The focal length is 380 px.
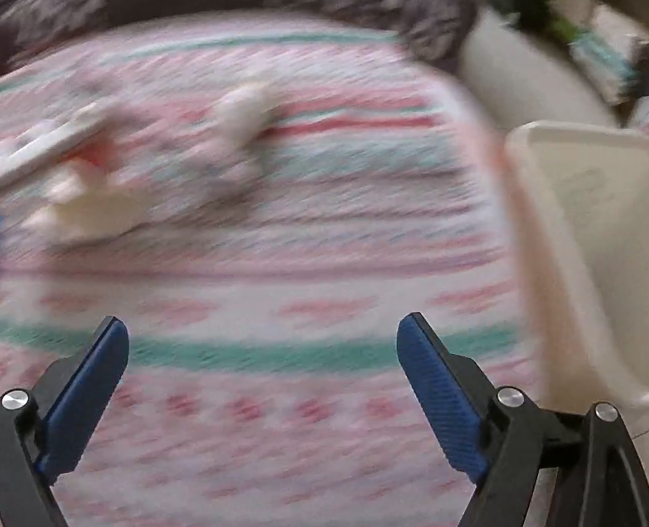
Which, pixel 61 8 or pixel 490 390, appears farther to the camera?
pixel 61 8

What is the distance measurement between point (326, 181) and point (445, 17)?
39.6 cm

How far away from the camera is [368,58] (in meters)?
0.313

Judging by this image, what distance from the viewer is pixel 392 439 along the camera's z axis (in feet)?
0.469

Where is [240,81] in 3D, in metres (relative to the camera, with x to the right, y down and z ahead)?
(-0.068, -0.154, 0.288)

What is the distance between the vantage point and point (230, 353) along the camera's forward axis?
0.542 ft

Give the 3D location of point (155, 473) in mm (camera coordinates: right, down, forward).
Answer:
(-67, 92, 132)

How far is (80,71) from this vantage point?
315mm

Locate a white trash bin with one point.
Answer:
(640, 257)

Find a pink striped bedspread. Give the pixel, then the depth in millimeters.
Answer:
(245,306), 179 millimeters

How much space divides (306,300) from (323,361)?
0.106 feet

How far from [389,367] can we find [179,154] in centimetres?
16.3

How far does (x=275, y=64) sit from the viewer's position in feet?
0.994

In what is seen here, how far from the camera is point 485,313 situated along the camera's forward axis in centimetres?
17.3

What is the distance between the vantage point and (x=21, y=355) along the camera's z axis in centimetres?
15.5

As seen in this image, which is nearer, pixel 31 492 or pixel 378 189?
pixel 31 492

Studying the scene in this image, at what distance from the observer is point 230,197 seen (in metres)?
0.218

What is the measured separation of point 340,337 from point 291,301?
0.097ft

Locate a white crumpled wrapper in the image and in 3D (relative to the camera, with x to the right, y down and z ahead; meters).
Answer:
(92, 204), at (-0.131, -0.032, 0.185)

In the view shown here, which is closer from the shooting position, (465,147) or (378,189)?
(378,189)
